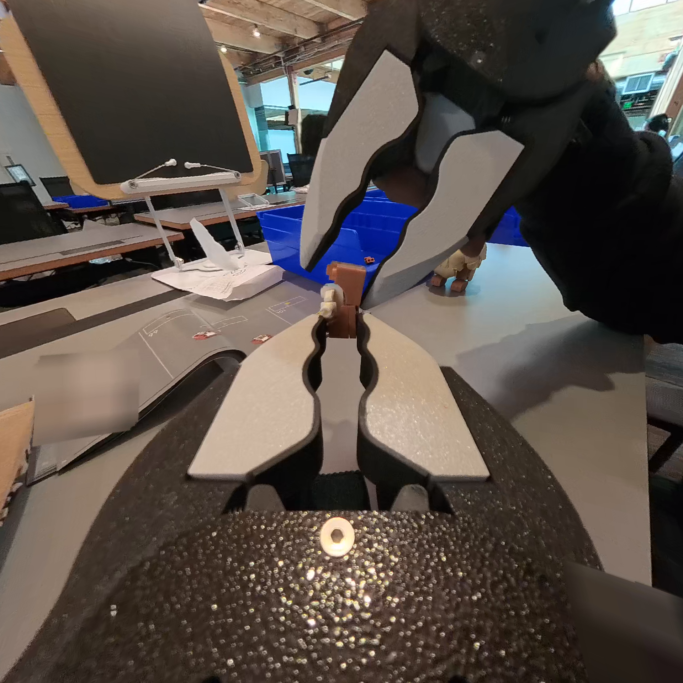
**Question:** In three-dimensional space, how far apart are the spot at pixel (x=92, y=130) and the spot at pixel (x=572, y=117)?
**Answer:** It comes to 0.636 m.

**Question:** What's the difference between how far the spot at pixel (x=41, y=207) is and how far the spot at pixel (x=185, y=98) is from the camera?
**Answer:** 1.422 m farther.

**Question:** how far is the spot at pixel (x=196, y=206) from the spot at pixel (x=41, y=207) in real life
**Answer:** The distance is about 0.968 m.

